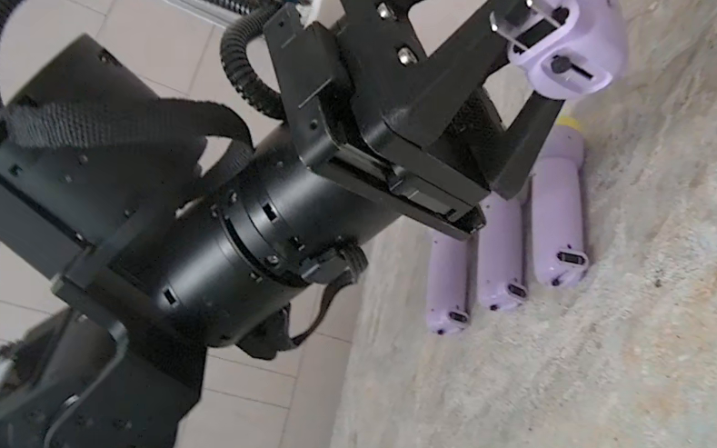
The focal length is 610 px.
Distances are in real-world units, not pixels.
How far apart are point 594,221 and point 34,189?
34.7cm

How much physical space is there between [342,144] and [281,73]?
38 millimetres

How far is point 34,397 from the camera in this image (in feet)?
0.856

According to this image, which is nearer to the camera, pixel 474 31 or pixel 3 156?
pixel 474 31

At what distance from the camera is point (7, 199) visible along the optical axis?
238 mm

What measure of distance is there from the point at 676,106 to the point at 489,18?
0.820 feet

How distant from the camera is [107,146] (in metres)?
0.235

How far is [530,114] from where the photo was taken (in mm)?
234

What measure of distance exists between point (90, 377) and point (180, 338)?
0.111ft

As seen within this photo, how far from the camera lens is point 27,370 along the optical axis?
0.960ft

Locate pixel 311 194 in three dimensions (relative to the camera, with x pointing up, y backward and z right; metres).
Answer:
(0.011, -0.228, -0.016)

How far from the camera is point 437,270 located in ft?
1.918

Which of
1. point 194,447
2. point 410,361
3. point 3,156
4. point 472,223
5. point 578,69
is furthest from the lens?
point 194,447

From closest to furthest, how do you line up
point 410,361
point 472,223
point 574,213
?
1. point 472,223
2. point 574,213
3. point 410,361

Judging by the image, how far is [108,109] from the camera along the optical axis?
0.228 metres

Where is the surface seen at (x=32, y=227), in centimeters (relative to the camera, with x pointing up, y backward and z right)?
(0.1, -24.4, -11.7)

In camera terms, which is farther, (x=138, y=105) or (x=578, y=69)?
(x=138, y=105)

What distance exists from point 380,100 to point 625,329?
26.0 centimetres

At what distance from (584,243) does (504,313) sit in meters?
0.104

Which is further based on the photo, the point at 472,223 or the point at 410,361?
the point at 410,361

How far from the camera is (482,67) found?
19.8cm

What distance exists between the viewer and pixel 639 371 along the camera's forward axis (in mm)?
358

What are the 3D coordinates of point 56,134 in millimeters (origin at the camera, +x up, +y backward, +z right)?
(30, -223, -101)
